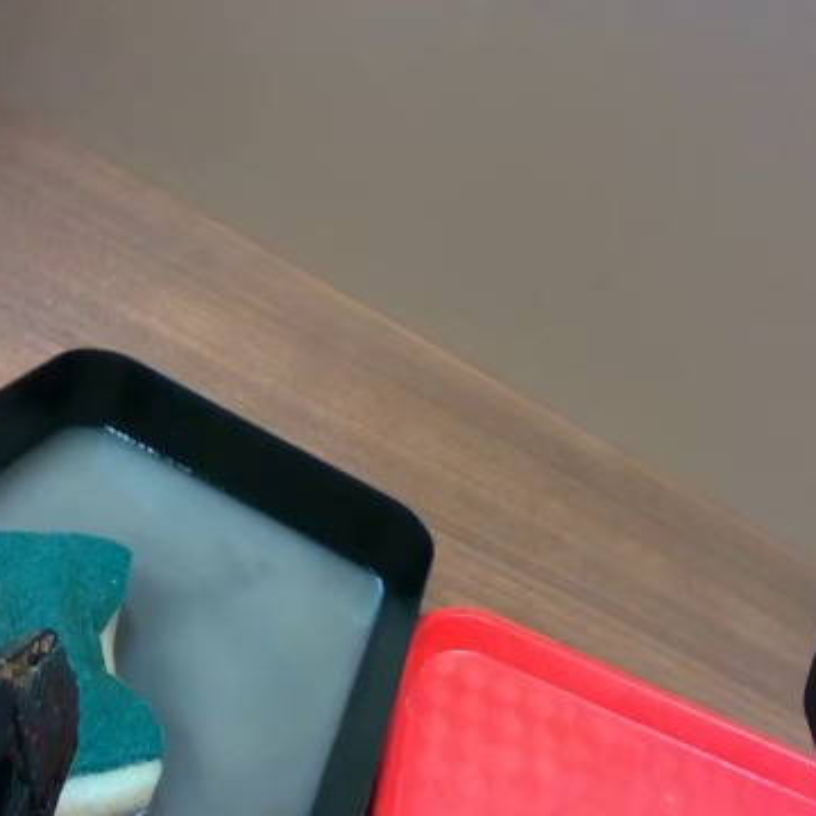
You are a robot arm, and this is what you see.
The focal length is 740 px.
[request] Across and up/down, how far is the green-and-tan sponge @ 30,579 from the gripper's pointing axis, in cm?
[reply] 13.0 centimeters left, then 7.7 centimeters down
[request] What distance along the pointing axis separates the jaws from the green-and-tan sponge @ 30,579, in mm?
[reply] 112 millimeters
